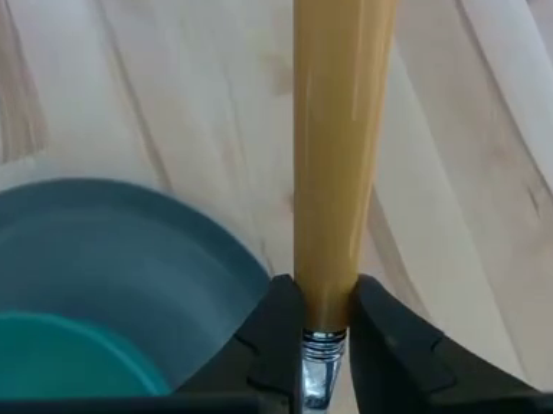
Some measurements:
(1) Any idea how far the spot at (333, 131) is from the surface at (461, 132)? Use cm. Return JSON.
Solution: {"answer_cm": 22.6}
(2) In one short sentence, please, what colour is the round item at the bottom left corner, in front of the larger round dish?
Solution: It is teal green.
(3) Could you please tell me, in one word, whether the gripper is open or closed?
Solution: Closed
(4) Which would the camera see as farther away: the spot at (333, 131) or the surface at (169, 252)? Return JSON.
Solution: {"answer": "surface at (169, 252)"}
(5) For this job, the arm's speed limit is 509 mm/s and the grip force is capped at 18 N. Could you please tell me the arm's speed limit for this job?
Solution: 509 mm/s
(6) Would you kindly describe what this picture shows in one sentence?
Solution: A gripper with black fingers is holding a yellowish-orange handle with a silver metal end above a pale wooden surface, with a dark blue-grey round dish and a teal round item at the lower left.
